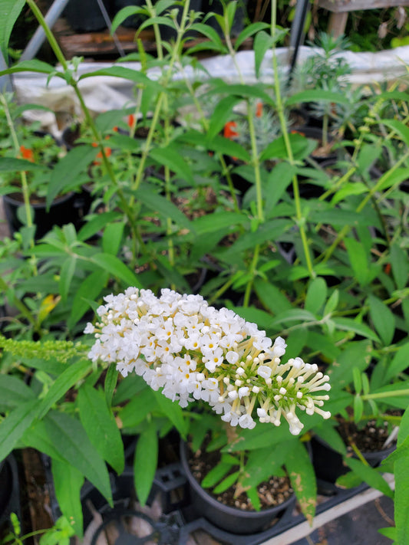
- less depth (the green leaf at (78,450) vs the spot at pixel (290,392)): the spot at pixel (290,392)
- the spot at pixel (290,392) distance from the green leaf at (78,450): 19.7 centimetres
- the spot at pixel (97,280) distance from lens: 51.2 centimetres
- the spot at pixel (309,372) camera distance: 33.0 centimetres
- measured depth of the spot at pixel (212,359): 33.1 centimetres
